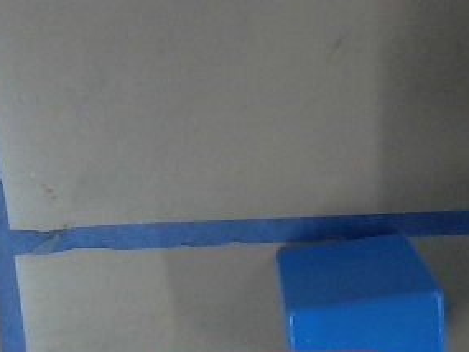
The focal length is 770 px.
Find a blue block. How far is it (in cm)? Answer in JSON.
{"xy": [357, 295], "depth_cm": 24.1}
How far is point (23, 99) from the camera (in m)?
0.26
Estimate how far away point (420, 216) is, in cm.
28.0
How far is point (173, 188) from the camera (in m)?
0.27
